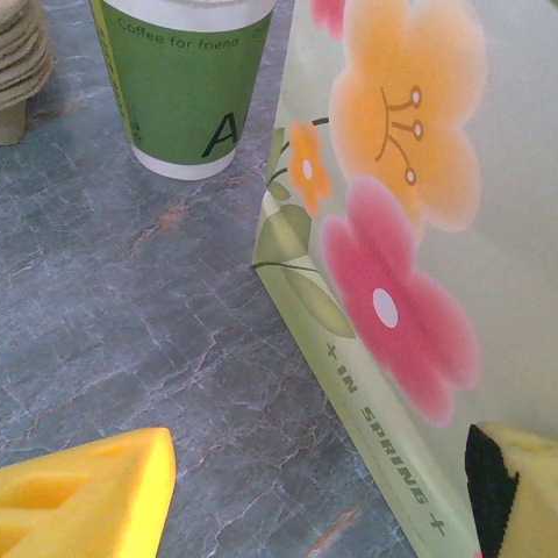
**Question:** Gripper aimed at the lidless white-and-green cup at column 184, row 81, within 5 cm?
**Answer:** nope

